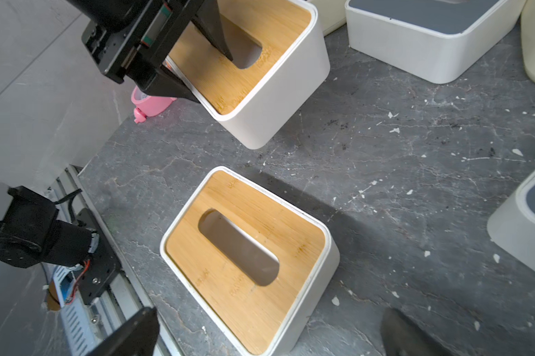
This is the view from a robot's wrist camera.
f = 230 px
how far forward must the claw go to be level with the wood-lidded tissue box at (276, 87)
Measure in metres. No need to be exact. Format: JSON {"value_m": 0.16}
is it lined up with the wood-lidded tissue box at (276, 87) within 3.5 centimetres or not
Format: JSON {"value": false}
